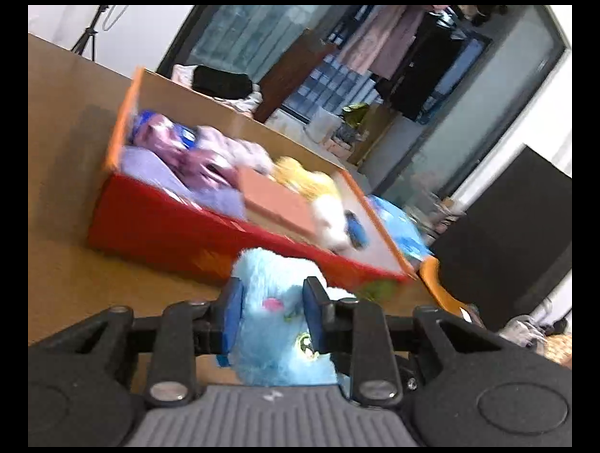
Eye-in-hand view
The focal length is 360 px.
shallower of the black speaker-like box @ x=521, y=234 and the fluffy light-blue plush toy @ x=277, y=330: fluffy light-blue plush toy
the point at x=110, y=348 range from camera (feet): 0.2
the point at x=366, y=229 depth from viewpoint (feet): 1.5
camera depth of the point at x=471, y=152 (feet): 8.2
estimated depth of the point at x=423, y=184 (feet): 8.5
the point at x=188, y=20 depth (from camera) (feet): 4.9
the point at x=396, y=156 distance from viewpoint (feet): 11.0
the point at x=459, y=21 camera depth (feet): 9.2
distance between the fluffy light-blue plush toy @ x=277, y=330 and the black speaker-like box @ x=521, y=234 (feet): 1.9
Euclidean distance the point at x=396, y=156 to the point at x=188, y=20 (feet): 7.9
